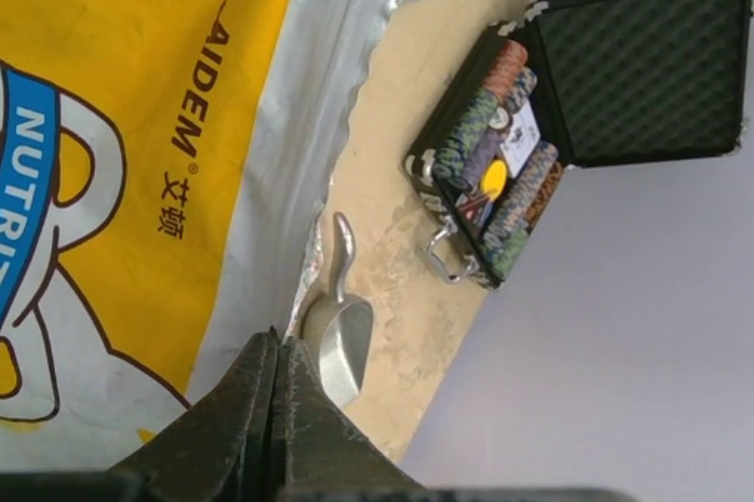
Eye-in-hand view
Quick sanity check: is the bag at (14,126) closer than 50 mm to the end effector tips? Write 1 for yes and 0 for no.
0
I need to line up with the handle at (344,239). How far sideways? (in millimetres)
Right by 37 mm.
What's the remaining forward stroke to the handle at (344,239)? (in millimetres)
304 mm.
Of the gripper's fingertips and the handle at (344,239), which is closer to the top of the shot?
The handle at (344,239).
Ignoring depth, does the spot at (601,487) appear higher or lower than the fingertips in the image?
Lower.
